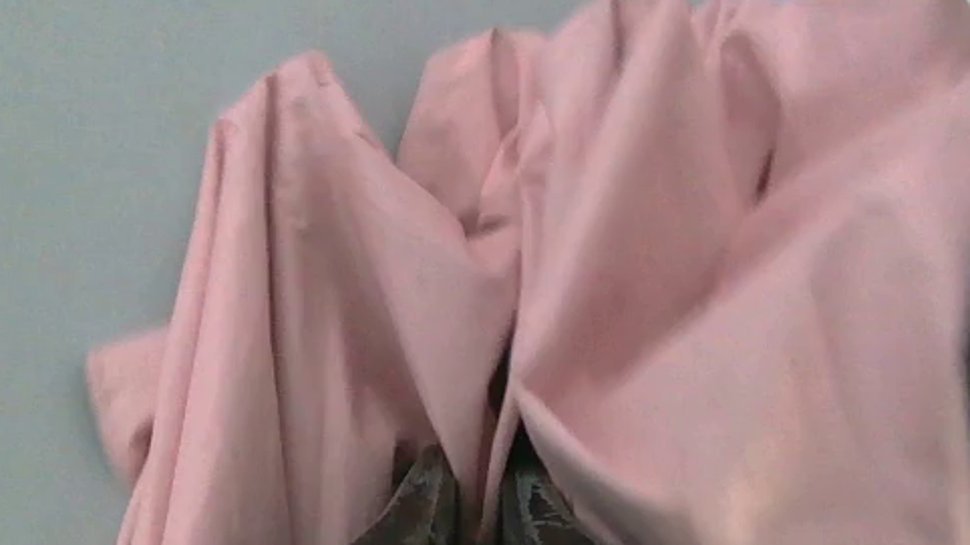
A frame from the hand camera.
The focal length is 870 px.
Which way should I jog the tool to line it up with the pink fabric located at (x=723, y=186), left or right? right
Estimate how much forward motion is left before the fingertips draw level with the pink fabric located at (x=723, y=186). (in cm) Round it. 3 centimetres
